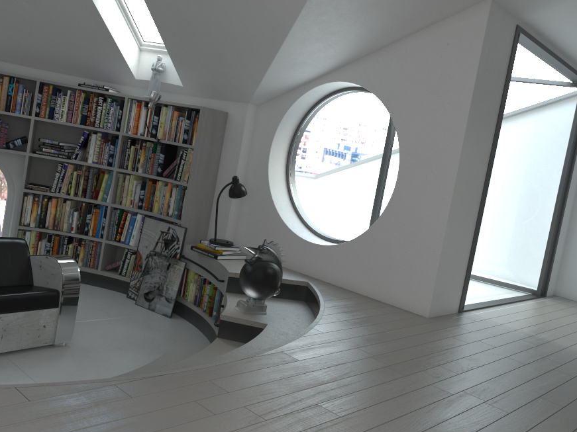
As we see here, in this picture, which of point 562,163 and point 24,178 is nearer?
point 24,178

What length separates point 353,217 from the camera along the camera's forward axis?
2511 cm

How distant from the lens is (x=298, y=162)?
35565 mm

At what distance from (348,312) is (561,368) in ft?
4.71

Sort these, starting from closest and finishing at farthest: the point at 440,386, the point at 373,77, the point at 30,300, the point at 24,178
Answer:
the point at 440,386, the point at 30,300, the point at 373,77, the point at 24,178

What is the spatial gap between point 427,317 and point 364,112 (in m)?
31.7

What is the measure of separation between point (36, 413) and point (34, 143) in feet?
16.1

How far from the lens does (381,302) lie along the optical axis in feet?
15.7

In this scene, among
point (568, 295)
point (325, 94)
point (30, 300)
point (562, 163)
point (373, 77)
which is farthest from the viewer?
point (562, 163)

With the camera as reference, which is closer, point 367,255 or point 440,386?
point 440,386

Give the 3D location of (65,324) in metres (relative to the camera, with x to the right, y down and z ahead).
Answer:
(-1.68, 0.82, 4.46)

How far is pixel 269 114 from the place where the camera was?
5.75m

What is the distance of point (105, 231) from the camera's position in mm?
6222

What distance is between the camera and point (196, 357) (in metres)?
3.81

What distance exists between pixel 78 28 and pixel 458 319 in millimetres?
4449

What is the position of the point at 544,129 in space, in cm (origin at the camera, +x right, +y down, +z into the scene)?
(1168, -393, 2661)

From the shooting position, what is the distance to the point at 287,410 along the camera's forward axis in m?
2.45

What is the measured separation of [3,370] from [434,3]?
12.9 ft

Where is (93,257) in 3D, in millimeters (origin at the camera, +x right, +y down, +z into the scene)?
(-2079, 444, 6303)

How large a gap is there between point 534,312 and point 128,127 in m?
4.42

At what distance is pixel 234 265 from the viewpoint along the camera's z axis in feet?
17.0

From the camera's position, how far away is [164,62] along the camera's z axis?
617cm

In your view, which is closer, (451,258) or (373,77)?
(451,258)
